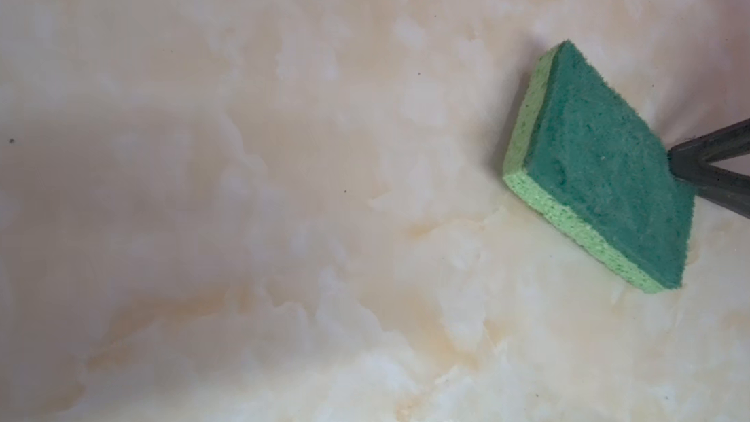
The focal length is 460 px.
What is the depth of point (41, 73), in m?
0.154
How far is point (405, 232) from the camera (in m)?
0.202
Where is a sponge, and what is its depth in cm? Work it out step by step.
Pixel: (610, 173)
Opposite edges: (523, 97), (683, 270)
Span in pixels = sqrt((683 - 523)^2 + (270 - 97)^2) = 236 px
True span: about 12.6 cm
Distance = focal length * true span / span in pixels = 460 * 12.6 / 236 = 24.6 cm
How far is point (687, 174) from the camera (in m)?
0.245
